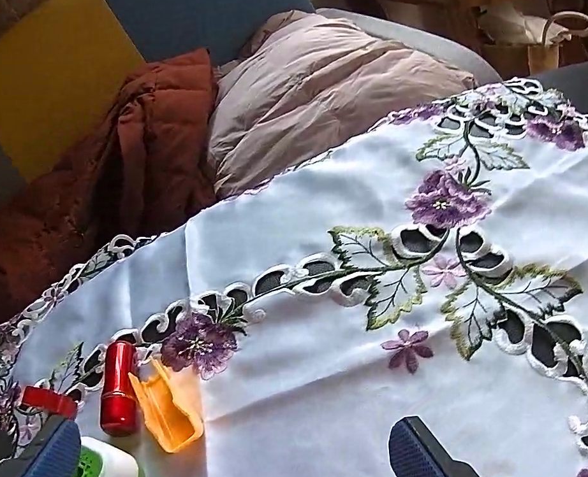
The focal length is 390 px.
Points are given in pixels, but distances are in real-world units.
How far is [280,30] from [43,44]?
0.498m

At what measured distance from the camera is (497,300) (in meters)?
0.212

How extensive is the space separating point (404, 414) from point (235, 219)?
0.224 m

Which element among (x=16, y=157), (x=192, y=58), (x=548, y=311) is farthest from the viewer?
(x=16, y=157)

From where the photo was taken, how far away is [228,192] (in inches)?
19.38

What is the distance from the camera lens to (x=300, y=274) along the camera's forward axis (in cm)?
27.8

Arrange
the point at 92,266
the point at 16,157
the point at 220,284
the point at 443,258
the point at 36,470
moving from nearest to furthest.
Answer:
the point at 36,470, the point at 443,258, the point at 220,284, the point at 92,266, the point at 16,157

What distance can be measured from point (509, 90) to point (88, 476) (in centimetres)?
49.6

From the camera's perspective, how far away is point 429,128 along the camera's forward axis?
0.345 meters

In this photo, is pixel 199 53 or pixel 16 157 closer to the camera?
pixel 199 53

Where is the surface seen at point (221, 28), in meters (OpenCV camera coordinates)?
(-0.131, -0.446, 0.727)

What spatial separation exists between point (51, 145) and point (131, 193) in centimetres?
38.0

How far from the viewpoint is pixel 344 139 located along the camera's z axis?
1.429 ft

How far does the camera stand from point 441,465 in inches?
3.06

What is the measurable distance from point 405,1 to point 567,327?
774mm

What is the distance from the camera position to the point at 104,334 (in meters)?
0.299

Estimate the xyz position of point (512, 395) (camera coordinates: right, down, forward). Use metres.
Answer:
(0.118, 0.075, 0.171)

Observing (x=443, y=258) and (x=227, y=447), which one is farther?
(x=443, y=258)

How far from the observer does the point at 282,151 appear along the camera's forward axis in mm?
456

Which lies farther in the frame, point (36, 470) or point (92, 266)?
point (92, 266)

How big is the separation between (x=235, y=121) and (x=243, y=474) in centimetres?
45.1

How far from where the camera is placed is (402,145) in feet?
1.110

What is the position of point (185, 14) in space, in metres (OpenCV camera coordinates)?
(-0.199, -0.476, 0.697)
